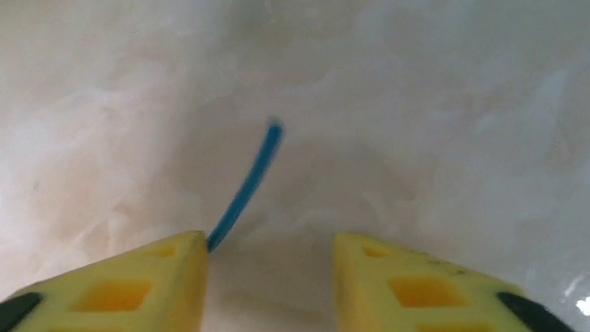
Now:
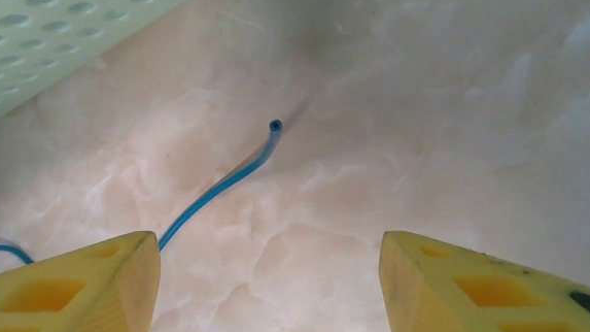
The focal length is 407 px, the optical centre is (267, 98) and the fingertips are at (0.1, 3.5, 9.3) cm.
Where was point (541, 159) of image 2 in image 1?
[574, 214]
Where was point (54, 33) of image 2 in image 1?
out of view
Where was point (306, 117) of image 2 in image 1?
[254, 139]
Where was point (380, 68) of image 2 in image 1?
[364, 78]
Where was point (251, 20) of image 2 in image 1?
out of view
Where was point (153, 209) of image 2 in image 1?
[7, 266]
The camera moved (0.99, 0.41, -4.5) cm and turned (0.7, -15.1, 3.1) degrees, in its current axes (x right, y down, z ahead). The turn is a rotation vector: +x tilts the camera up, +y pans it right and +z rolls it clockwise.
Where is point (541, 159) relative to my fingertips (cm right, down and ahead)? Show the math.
In image 1: (574, 214)
Lens distortion: small
Without the rotation = (574, 214) rotated by (-0.7, 15.1, -3.1) degrees = (801, 230)
Shift in x = 801 − 541 = 260 px
Pixels from centre = 801 − 267 = 534 px
Depth = (focal length × move right − pixels from centre × move ahead) ÷ shift = (407 × 0.99 − 534 × (-4.5)) ÷ 260 = (402.93 − (-2403)) ÷ 260 = 2805.93 ÷ 260 = 10.8 cm
Right of the camera = (x − centre x) × depth ÷ focal length = (541 − 267) × 10.8 ÷ 407 = 7.3 cm
Down from the camera = (y − centre y) × depth ÷ focal length = (159 − 98) × 10.8 ÷ 407 = 1.6 cm
From the fingertips = (right, down, depth) − fingertips = (7.3, 1.6, 10.8) − (0.1, 3.5, 9.3) = (7.2, -1.9, 1.5) cm
Would closing now pinch that exact spot? no
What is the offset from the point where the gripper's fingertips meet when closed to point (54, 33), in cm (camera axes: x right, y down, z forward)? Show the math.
In image 1: out of view, so can't triangulate
Depth ≈ 14.6 cm
Right of the camera ≈ -7.8 cm
Down from the camera ≈ -2.3 cm
From the fingertips = (right, down, depth) − fingertips = (-7.8, -2.3, 14.6) − (0.1, 3.5, 9.3) = (-7.9, -5.8, 5.3) cm
Would closing now pinch that exact spot? no
